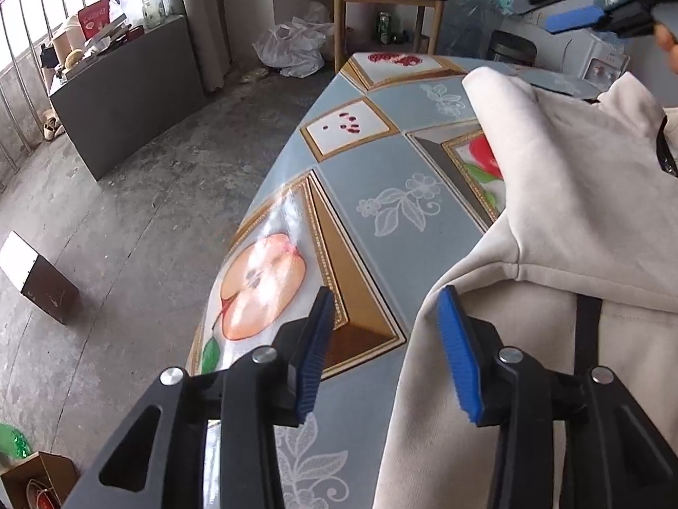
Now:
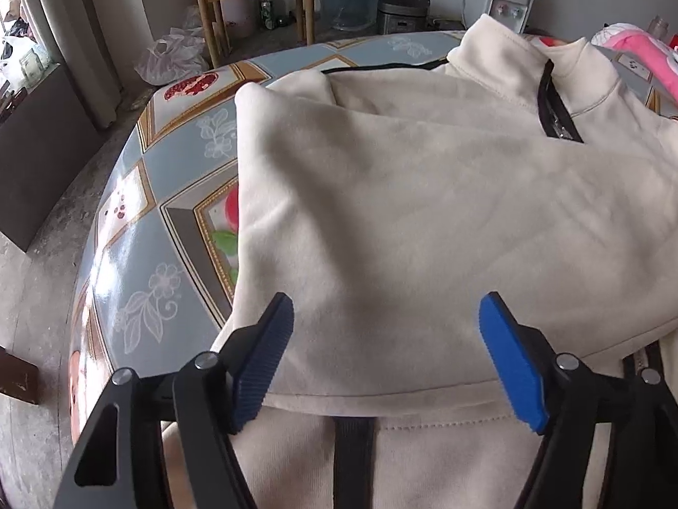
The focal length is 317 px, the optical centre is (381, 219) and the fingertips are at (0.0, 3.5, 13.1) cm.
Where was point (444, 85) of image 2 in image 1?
[600, 117]
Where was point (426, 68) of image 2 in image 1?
[587, 101]
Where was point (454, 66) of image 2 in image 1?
[604, 106]
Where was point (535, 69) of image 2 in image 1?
[657, 121]
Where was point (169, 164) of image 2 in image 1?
[402, 107]
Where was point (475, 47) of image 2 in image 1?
[620, 95]
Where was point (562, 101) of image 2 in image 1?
[668, 148]
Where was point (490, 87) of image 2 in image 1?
[628, 126]
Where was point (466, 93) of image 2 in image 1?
[613, 127]
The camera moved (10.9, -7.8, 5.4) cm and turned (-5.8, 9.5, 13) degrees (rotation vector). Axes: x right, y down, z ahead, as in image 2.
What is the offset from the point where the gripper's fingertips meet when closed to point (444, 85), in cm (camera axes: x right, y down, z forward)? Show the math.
Match in image 1: (600, 117)
Lens distortion: too large to triangulate
Depth by eye ~ 24.1 cm
Right of the camera ~ 5.1 cm
Down from the camera ~ -11.1 cm
Offset = (right, down, depth) - fingertips = (5.1, -11.1, 24.1) - (0.0, 3.5, 13.1) = (5.1, -14.6, 11.0) cm
Between the fingers? no
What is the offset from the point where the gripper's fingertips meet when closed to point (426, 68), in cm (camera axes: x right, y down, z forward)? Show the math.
Match in image 1: (587, 101)
Lens distortion: too large to triangulate
Depth by eye ~ 25.9 cm
Right of the camera ~ 4.0 cm
Down from the camera ~ -13.6 cm
Offset = (right, down, depth) - fingertips = (4.0, -13.6, 25.9) - (0.0, 3.5, 13.1) = (4.0, -17.1, 12.8) cm
Between the fingers? no
